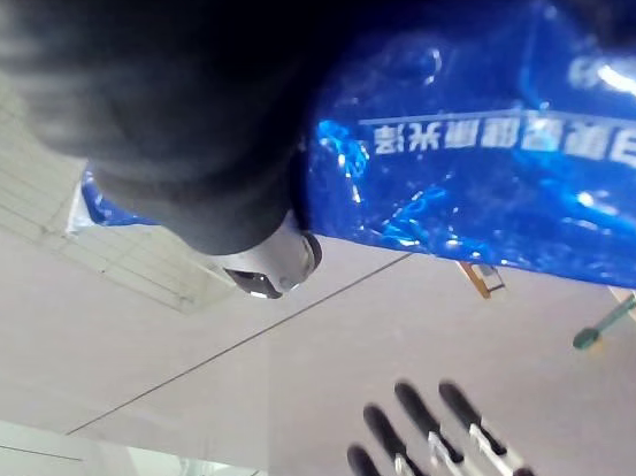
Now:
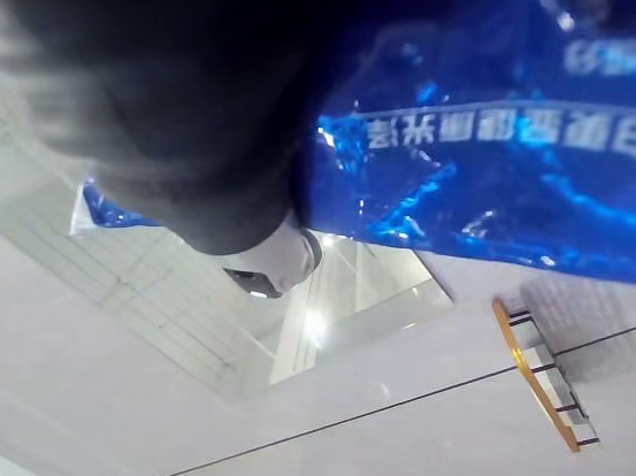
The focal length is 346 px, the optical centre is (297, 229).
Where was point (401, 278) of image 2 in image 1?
hidden
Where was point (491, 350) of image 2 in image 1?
hidden
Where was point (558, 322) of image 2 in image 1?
hidden
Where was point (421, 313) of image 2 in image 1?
hidden
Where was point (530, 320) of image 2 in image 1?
hidden
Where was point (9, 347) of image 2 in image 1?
out of view
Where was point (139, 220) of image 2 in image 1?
on the gripper
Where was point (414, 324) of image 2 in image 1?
hidden
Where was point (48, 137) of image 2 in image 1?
on the gripper
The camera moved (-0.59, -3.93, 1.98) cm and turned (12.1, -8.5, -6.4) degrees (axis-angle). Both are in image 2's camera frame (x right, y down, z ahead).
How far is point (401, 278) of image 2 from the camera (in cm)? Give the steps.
Same point in image 1: hidden, so can't triangulate
Estimated depth ~ 62.1 cm
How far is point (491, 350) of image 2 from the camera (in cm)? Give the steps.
Same point in image 1: hidden, so can't triangulate
Estimated depth ~ 68.4 cm
